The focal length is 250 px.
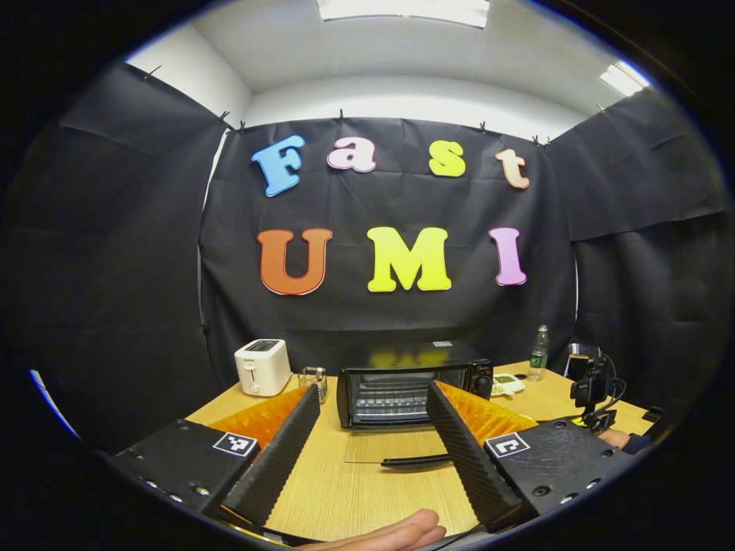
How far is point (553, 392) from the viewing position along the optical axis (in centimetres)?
48.2

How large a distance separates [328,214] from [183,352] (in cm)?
86.6

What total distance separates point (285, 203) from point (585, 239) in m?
1.420

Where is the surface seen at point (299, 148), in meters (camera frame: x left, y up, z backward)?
(0.314, 0.655, -0.946)

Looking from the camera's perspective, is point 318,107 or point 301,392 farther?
point 318,107

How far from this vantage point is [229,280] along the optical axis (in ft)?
2.875

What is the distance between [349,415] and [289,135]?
1262 millimetres

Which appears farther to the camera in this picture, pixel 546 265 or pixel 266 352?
pixel 546 265

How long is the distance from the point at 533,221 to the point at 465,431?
46.55 inches

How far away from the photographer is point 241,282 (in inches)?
34.71

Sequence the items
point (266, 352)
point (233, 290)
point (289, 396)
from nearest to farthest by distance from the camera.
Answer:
point (289, 396)
point (266, 352)
point (233, 290)

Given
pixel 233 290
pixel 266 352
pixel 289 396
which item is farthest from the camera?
pixel 233 290

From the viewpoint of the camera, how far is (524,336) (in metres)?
0.896

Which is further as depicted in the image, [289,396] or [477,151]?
[477,151]

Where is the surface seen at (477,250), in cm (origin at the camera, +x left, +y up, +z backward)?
(-45.3, 11.9, -93.5)

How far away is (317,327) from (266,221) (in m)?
0.520

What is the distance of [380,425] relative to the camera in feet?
1.415

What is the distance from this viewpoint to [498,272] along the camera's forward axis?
36.18 inches

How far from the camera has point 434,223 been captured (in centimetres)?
93.8

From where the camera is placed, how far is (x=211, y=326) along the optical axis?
2.803 feet

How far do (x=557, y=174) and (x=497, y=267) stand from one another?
0.804 meters

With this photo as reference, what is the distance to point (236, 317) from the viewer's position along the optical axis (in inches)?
34.15

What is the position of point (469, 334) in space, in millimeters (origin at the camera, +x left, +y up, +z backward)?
(-409, -266, -894)
